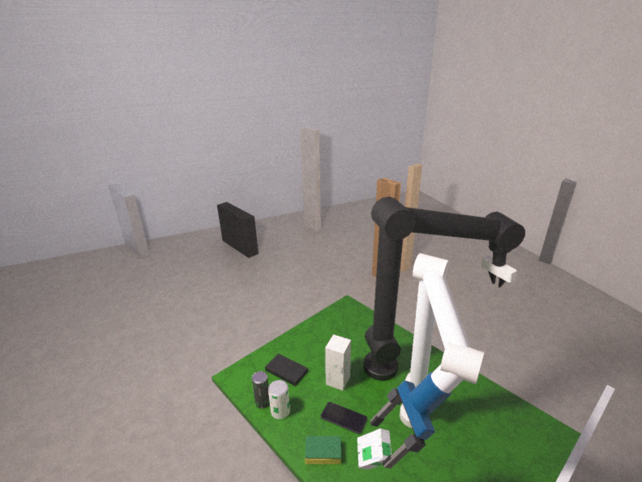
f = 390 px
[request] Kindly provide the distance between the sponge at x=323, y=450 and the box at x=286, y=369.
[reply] 1.2 ft
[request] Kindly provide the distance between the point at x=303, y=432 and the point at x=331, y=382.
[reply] 0.7 ft
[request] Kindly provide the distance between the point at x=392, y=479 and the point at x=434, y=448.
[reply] 0.6 ft
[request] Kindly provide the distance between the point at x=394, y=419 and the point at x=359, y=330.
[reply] 1.5 ft
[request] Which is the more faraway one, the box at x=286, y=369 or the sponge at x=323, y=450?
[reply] the box
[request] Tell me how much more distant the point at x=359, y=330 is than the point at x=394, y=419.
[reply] 1.3 ft
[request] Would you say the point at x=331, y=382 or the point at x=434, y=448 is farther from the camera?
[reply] the point at x=331, y=382
